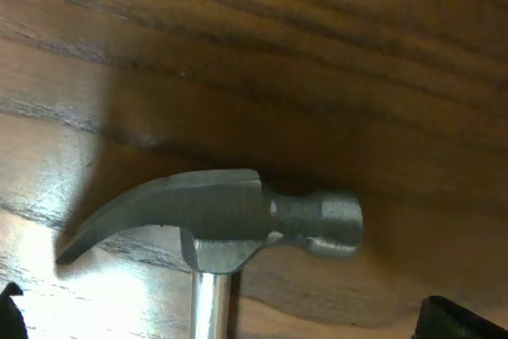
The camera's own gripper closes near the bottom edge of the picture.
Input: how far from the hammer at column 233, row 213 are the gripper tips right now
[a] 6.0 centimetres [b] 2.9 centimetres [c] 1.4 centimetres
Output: [b] 2.9 centimetres
